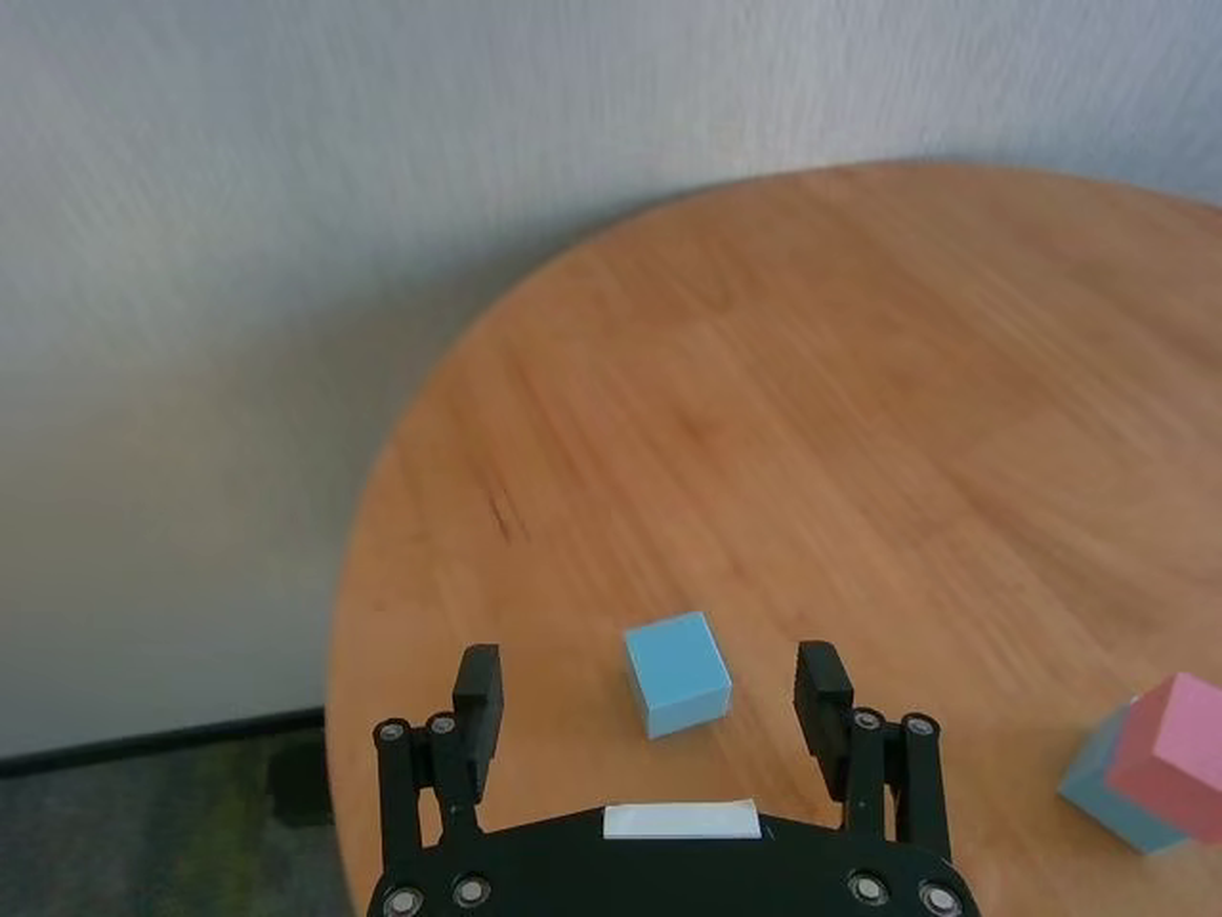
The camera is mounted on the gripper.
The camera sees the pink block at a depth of 20 cm.
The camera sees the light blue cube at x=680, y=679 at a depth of 26 cm.
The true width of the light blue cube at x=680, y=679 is 3 cm.
